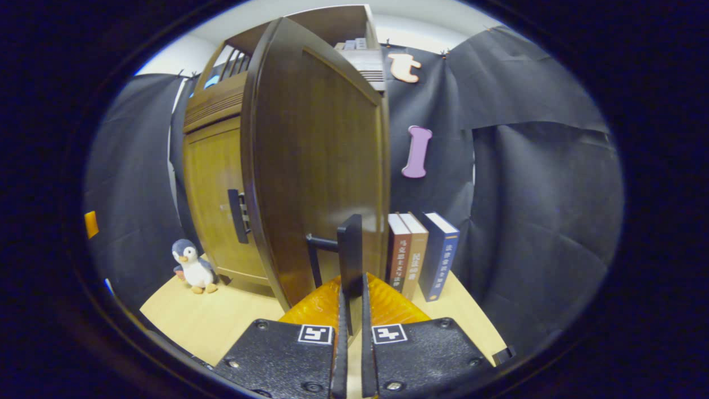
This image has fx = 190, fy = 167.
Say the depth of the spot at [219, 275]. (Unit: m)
0.468 m.
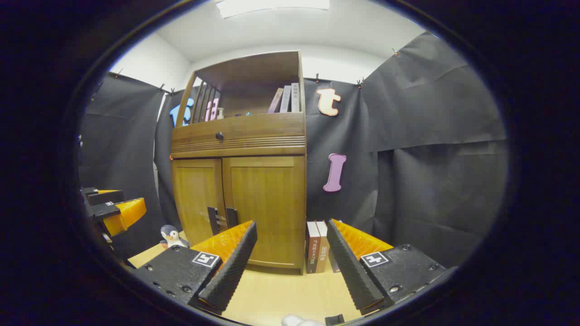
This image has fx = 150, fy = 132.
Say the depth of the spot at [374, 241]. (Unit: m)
0.089 m.
